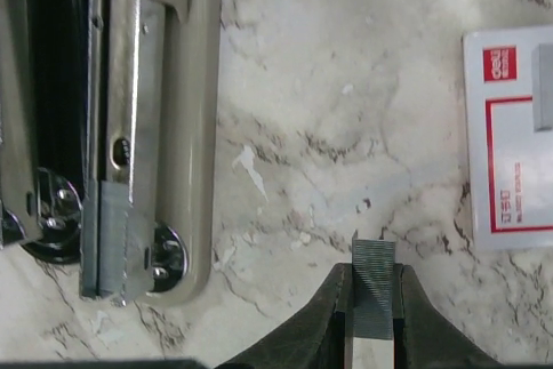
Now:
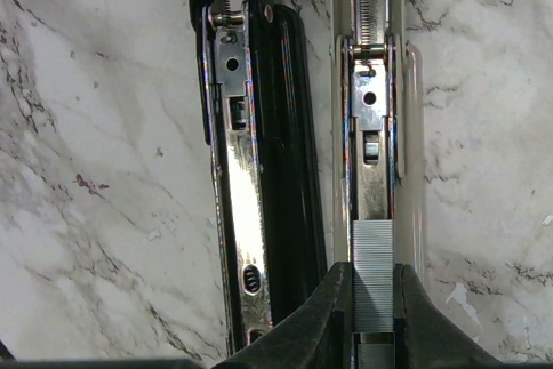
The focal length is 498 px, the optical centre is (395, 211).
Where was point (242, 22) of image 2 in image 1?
out of view
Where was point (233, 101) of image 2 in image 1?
out of view
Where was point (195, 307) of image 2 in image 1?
out of view
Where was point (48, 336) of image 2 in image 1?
out of view
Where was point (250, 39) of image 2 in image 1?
out of view
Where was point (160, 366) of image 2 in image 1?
on the gripper
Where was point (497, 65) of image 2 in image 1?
out of view
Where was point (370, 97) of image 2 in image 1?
out of view
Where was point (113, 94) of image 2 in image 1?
out of view
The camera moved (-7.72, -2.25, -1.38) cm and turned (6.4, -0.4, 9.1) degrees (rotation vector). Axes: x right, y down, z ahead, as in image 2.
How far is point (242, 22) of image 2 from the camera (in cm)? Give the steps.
Same point in image 1: out of view, so can't triangulate
Depth by eye ≈ 15.9 cm
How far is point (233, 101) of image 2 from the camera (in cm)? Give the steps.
Same point in image 1: out of view, so can't triangulate
Depth by eye ≈ 16.2 cm
